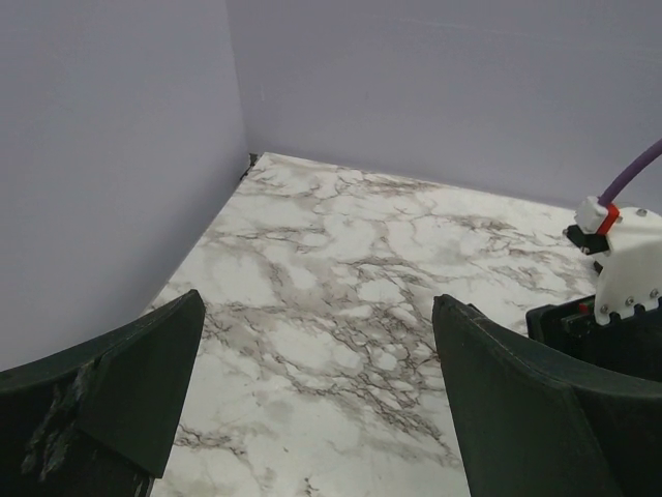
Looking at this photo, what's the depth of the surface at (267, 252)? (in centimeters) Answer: 56.1 centimeters.
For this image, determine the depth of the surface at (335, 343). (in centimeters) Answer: 46.3 centimeters or so.
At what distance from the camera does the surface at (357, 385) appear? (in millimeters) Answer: Maybe 429 millimeters.
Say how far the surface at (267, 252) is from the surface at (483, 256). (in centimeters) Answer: Around 30.0 centimeters, point to point.
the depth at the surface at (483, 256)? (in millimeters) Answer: The depth is 563 millimeters.
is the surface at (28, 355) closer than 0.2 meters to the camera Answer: no
